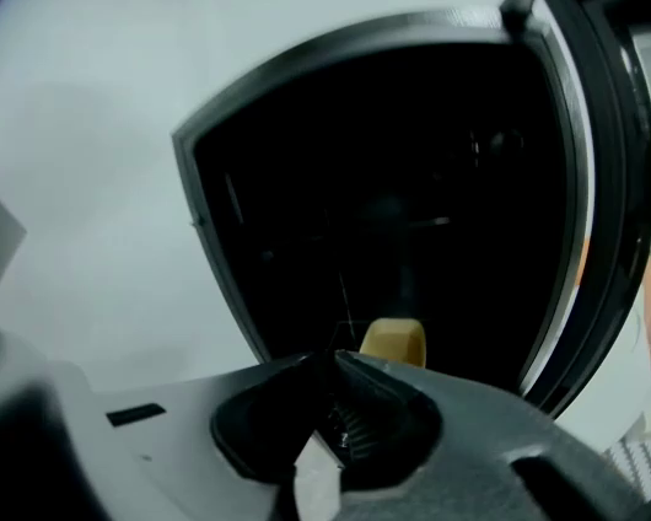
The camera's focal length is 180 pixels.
Input: What's the depth to the spot at pixel (206, 216), in millimetres? A rough figure will do.
Output: 181mm
Input: What's the depth to the spot at pixel (220, 266), in millimetres? A rough figure will do.
Output: 193mm
Input: What's the depth to the spot at pixel (189, 141), in millimetres? A rough figure will do.
Output: 163mm
Input: What's the depth to the spot at pixel (197, 215), in millimetres? A rough figure will do.
Output: 182mm
Input: What's the depth to the spot at pixel (232, 288), in millimetres? A rough figure will do.
Output: 200mm
Input: What's the depth to the spot at pixel (241, 305), in millimetres? A rough figure will do.
Output: 206mm
Input: Along the viewing direction, how far away is the spot at pixel (203, 192), in millimetres? A rough figure will do.
Output: 174mm
